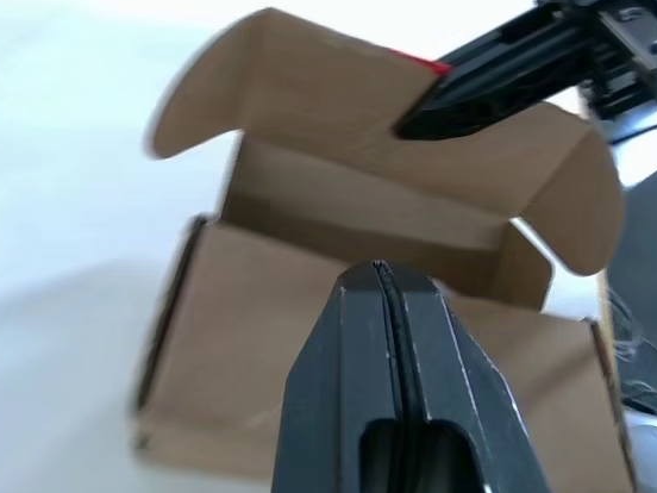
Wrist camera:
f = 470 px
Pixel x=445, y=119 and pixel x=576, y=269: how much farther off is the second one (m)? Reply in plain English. Something like 0.037 metres.
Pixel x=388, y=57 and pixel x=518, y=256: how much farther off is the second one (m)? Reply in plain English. Something like 0.062 metres.
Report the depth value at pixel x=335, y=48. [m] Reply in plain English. Somewhere near 0.156 metres.
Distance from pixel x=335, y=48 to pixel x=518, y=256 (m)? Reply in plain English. Estimated: 0.129 metres.
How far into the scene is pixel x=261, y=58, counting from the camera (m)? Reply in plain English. Pixel x=261, y=58 sits about 0.161 metres away.
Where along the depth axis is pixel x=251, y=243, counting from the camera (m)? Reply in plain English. The depth is 0.151 metres.
